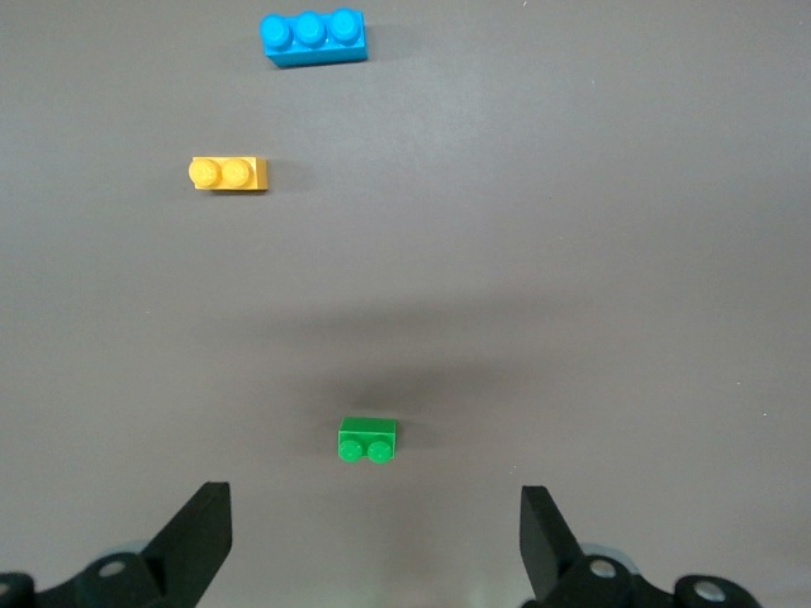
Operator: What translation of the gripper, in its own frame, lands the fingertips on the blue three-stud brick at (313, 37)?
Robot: left 76 mm, up 281 mm and forward 298 mm
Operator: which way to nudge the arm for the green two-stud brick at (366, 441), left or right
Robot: left
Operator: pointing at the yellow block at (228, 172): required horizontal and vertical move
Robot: left 164 mm and up 166 mm
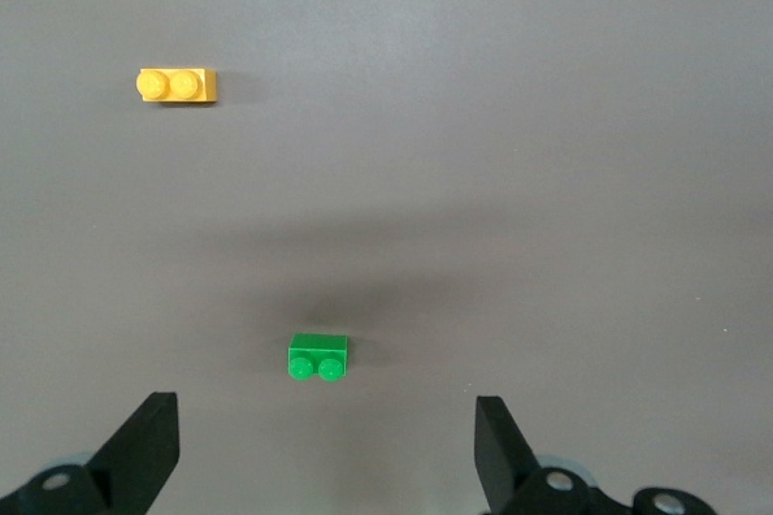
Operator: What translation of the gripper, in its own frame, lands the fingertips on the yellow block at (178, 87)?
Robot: left 163 mm, up 154 mm and forward 324 mm
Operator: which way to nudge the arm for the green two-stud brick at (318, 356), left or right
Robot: left
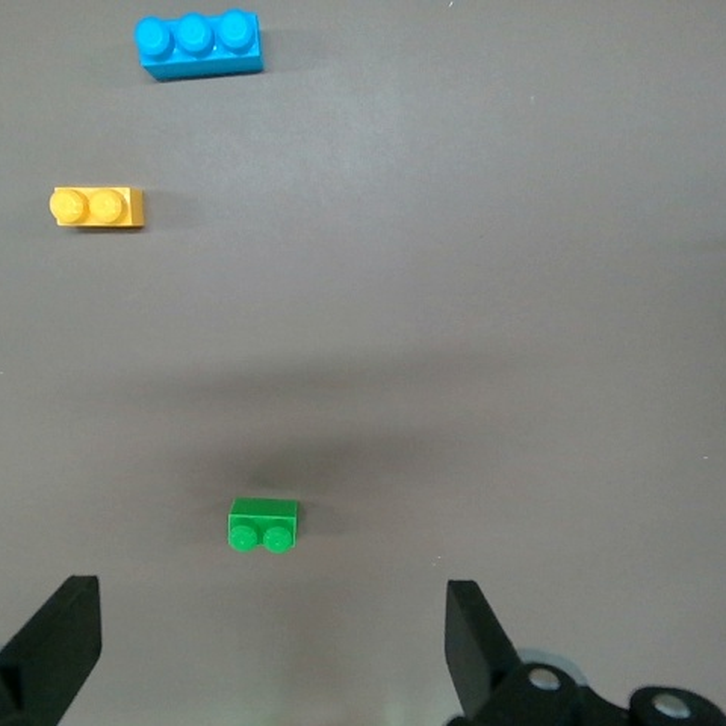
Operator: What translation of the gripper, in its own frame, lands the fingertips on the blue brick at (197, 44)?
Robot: left 77 mm, up 281 mm and forward 298 mm
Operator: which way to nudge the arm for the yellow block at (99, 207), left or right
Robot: left
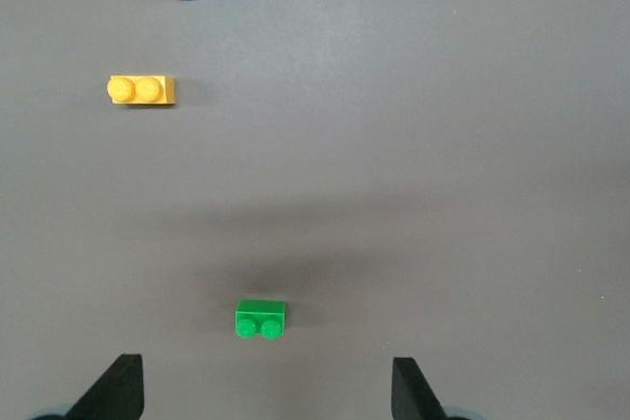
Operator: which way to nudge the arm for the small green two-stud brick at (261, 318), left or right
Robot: left
